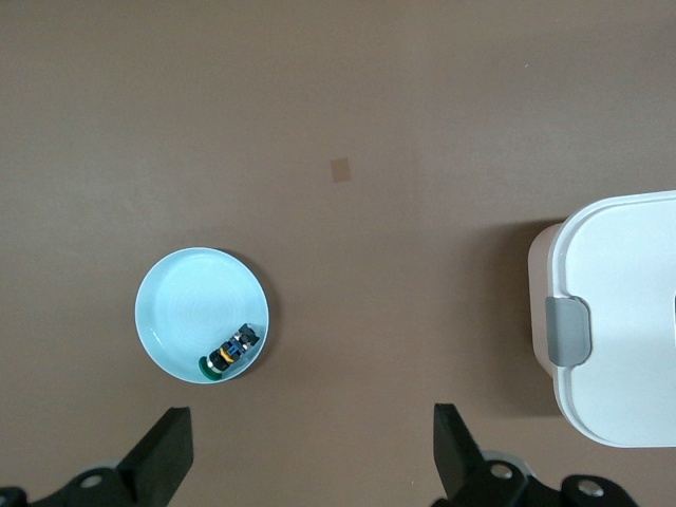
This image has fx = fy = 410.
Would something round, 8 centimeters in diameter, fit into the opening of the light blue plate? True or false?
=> True.
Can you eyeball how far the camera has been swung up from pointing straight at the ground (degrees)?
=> 6
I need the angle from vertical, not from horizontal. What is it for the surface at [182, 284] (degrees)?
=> 88
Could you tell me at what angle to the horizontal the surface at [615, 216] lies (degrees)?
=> 2
